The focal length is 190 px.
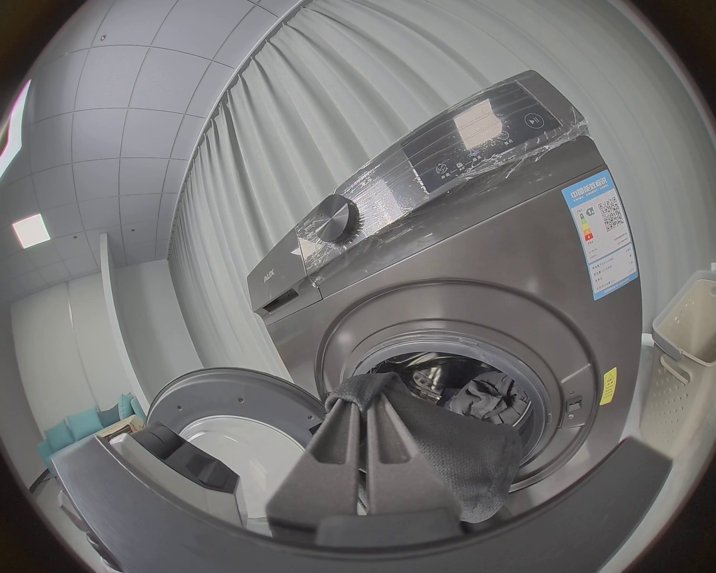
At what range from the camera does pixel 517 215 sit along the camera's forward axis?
14.1 centimetres

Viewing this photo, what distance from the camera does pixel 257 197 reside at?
41.76 inches

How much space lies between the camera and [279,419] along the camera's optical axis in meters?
0.294

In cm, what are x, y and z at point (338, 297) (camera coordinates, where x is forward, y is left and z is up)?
(27.0, 2.9, -1.6)

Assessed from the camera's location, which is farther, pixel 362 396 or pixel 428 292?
pixel 428 292

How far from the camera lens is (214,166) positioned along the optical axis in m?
1.345

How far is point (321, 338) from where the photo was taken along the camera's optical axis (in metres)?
0.315

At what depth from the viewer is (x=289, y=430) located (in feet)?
0.969

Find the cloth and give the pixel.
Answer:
[447,448]

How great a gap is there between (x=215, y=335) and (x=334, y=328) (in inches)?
98.17

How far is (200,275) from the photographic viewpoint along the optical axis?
1933 millimetres

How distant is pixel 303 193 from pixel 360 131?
41.3 cm

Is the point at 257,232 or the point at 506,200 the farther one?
the point at 257,232

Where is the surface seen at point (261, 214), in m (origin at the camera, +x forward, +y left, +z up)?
(1.134, 0.634, 0.466)

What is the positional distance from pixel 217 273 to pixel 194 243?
0.871 m

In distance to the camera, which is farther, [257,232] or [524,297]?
[257,232]

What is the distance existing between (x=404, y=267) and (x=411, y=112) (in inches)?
30.91

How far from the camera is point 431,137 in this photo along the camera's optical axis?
0.534 feet
